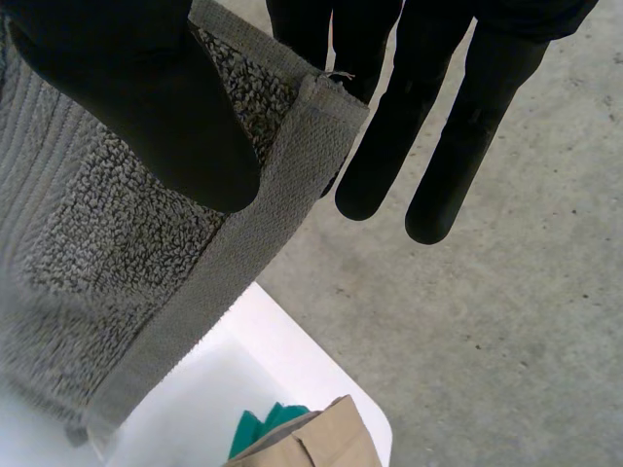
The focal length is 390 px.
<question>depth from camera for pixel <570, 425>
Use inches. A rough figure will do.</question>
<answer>~24 inches</answer>
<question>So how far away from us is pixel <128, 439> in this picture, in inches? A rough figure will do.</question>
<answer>~14 inches</answer>
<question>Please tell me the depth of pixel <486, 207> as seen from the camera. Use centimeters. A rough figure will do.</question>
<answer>~62 centimeters</answer>
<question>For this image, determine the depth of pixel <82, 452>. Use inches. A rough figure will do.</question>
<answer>~12 inches</answer>
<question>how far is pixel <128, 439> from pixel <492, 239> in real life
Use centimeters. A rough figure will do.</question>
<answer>~56 centimeters</answer>
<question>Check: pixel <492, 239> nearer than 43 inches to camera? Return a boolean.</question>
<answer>true</answer>
